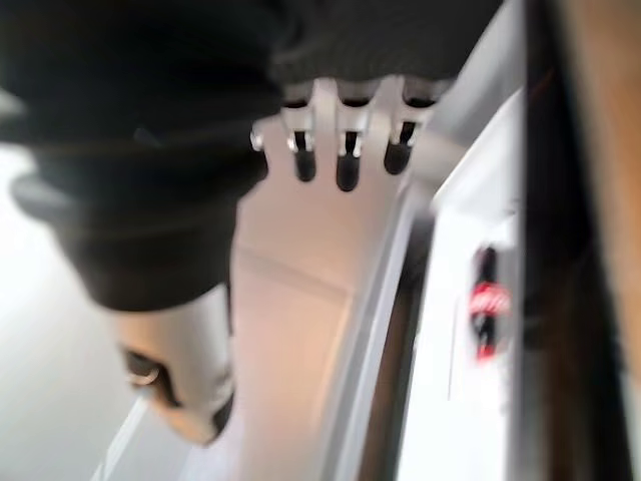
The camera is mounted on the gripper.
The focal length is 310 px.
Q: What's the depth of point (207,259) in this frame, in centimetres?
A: The camera is 6.9 cm from point (207,259).
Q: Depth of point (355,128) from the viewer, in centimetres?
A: It's roughly 15.0 cm from the lens.
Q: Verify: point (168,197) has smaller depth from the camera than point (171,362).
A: yes
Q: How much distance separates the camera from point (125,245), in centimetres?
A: Maybe 6.0 cm.
